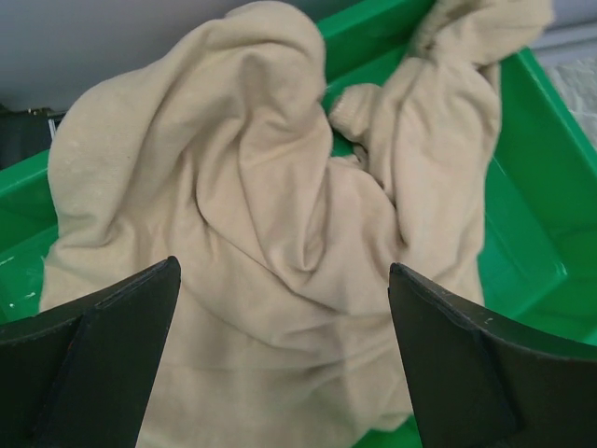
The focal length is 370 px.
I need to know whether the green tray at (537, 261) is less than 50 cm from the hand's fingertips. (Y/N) Y
